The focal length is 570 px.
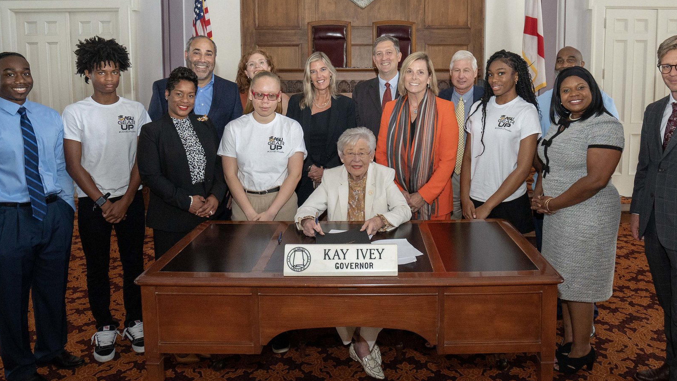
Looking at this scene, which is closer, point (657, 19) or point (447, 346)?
point (447, 346)

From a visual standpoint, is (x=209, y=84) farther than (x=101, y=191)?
Yes

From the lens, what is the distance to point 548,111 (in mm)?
3641

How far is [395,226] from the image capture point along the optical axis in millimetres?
2577

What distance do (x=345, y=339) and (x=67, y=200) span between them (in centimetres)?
148

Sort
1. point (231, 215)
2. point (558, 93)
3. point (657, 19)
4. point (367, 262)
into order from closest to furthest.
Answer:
point (367, 262)
point (558, 93)
point (231, 215)
point (657, 19)

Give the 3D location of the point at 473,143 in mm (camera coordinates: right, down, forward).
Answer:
(734, -251, 3105)

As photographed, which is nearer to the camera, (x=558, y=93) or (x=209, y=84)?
(x=558, y=93)

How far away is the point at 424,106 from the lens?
3169mm

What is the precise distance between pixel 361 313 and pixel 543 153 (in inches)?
51.9

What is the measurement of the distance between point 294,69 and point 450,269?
501cm

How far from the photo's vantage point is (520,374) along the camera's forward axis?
8.86ft

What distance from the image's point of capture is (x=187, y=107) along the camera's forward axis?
112 inches

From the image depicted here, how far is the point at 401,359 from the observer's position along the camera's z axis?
2.89 meters

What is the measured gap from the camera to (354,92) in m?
3.80

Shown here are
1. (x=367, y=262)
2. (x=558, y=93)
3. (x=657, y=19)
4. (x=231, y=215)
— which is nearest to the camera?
(x=367, y=262)

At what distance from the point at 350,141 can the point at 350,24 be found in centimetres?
481

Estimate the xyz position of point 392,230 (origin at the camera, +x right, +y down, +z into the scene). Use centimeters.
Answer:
(24, 18, 255)

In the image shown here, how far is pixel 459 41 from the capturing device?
7226 mm

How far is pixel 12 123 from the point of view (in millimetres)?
2507

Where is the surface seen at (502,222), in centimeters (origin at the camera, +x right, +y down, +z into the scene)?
(77, 15, 268)

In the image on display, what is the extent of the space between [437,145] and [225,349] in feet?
5.48

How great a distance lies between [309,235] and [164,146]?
3.05 feet
